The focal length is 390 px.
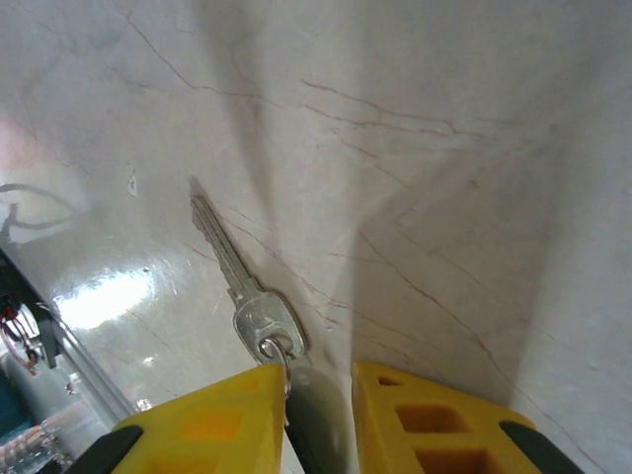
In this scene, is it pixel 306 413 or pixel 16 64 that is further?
pixel 16 64

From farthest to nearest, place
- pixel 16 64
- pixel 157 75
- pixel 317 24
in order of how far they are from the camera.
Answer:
pixel 16 64
pixel 157 75
pixel 317 24

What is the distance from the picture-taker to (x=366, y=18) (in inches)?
2.43

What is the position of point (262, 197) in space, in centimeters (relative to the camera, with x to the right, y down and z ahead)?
(-1.2, -1.0, 9.3)

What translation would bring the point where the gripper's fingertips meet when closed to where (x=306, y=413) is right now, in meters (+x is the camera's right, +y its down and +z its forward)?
(-0.003, 0.016, 0.020)

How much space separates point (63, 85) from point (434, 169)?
0.477 ft

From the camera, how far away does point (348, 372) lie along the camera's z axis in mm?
95

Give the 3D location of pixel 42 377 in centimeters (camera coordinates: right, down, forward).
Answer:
(-30.0, 15.6, 43.0)

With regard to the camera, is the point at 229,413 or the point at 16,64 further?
the point at 16,64

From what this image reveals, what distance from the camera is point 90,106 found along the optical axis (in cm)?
13.5

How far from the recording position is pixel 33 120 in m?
0.18

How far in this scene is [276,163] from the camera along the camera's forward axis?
0.282 ft

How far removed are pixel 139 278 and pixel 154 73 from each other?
8.8 cm

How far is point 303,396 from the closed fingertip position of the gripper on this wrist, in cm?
2.1

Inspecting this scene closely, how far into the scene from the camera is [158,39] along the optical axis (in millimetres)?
98

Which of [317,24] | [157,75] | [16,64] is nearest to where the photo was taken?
[317,24]

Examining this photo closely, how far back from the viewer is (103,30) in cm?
11.3

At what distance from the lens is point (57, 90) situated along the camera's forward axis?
0.486 feet

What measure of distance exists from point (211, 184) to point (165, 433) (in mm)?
62

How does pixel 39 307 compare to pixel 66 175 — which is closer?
pixel 66 175

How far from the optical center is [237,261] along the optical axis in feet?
0.35

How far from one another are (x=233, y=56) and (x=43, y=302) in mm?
303

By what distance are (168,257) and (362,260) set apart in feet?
0.27

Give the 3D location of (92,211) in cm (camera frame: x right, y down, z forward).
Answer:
(-9.5, -1.2, 16.8)

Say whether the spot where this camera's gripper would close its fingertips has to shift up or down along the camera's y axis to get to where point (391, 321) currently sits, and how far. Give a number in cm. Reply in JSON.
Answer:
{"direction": "up", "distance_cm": 1.8}

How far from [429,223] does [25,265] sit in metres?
0.34

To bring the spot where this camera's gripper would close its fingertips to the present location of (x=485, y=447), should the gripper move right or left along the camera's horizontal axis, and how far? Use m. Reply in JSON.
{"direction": "right", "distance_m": 0.024}
